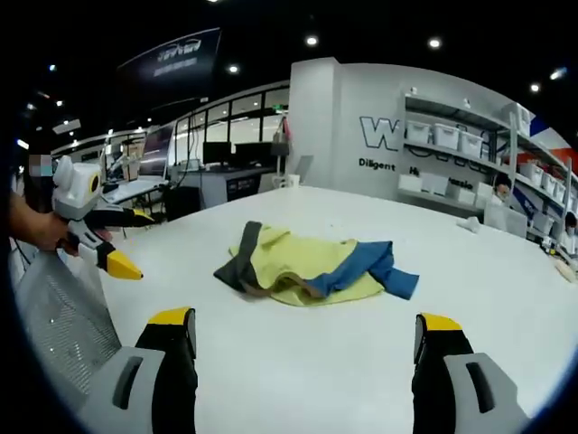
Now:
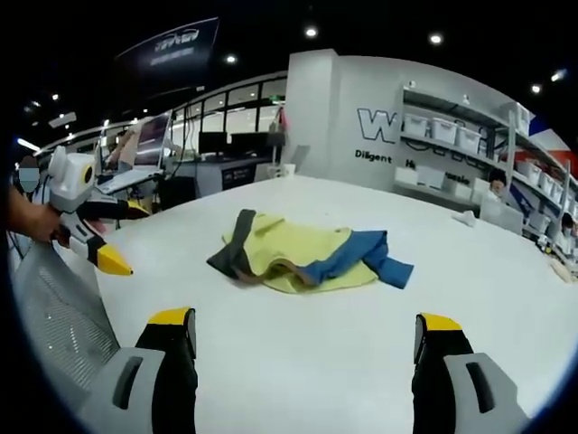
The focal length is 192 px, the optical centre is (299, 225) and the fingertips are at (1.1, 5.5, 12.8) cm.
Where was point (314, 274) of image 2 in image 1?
[321, 287]
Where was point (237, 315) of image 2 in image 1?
[244, 327]
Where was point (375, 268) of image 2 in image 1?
[381, 280]
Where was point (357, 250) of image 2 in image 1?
[362, 261]
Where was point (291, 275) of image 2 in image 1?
[298, 288]
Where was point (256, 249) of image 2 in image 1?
[263, 262]
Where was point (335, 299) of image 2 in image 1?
[341, 311]
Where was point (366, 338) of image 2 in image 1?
[372, 349]
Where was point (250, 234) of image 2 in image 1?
[257, 248]
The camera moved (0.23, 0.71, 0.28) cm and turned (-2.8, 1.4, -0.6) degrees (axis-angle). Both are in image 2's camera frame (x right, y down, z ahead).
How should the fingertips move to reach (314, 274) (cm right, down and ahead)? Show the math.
Same point in image 1: (321, 287)
Lens distortion: small
Corrected for the turn = (321, 287) rotated by (2.8, -1.4, 0.6) degrees = (315, 277)
Shift in y = 277 - 274 = 3 px, too small to triangulate
Estimated depth ~ 29.3 cm
Right of the camera ~ 2.4 cm
Down from the camera ~ 7.7 cm
Offset = (right, down, depth) - fingertips = (2.4, 7.7, 29.3) - (1.1, 5.5, 12.8) = (1.3, 2.2, 16.5) cm
Would closing now pinch that exact spot? no
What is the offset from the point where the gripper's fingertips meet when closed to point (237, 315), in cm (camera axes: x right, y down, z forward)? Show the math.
Same point in image 1: (244, 327)
Lens distortion: too large to triangulate
Estimated depth ~ 22.2 cm
Right of the camera ~ -8.2 cm
Down from the camera ~ 11.7 cm
Offset = (right, down, depth) - fingertips = (-8.2, 11.7, 22.2) - (1.1, 5.5, 12.8) = (-9.3, 6.2, 9.4) cm
Would closing now pinch that exact spot? no
